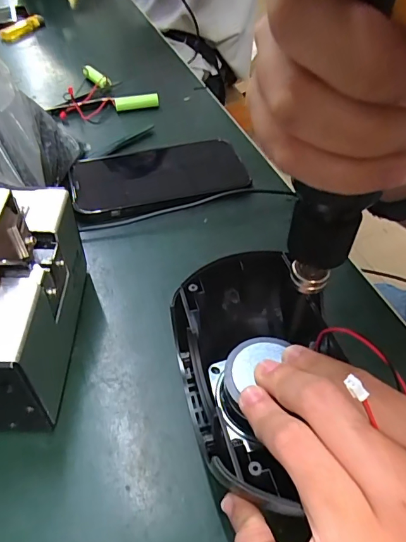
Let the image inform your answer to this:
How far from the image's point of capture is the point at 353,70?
0.364ft

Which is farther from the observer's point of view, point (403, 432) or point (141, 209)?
point (141, 209)

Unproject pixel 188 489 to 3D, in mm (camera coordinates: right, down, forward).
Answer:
(-8, 114, 217)

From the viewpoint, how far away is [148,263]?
0.326 m

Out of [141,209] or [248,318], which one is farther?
[141,209]

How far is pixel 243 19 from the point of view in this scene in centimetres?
84.8

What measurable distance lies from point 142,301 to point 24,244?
0.101m

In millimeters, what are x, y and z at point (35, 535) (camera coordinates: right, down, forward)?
(-83, 131, 202)

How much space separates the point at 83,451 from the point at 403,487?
0.164m

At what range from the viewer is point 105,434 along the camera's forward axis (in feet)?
0.768

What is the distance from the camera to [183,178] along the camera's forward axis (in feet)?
1.228

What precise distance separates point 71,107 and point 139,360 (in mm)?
333

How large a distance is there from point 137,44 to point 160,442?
71.9cm

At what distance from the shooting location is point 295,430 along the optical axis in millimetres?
150

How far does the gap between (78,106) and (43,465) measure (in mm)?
390

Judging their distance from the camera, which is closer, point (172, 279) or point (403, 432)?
point (403, 432)

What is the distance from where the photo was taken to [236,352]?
0.216 m

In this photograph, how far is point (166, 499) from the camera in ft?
0.702

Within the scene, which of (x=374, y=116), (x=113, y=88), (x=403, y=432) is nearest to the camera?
(x=374, y=116)

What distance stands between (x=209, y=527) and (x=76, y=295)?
6.17 inches

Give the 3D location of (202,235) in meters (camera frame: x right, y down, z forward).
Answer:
(-0.001, -0.030, 0.346)

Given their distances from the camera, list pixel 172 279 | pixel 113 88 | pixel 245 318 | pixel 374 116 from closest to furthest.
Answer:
1. pixel 374 116
2. pixel 245 318
3. pixel 172 279
4. pixel 113 88

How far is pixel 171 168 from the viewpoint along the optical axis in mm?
386
